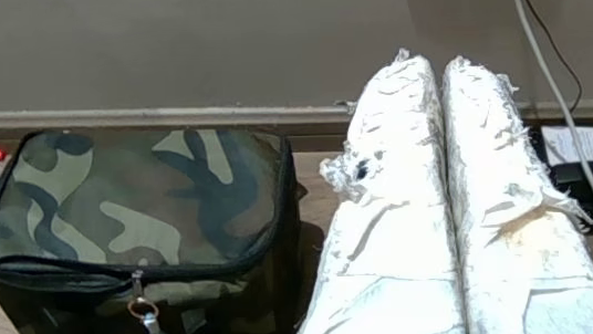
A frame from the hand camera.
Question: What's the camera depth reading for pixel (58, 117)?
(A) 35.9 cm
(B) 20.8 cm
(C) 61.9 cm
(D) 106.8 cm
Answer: D

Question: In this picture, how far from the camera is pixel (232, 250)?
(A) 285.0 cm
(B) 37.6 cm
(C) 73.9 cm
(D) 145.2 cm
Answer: C

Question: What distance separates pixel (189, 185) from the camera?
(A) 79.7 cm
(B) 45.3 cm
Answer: A

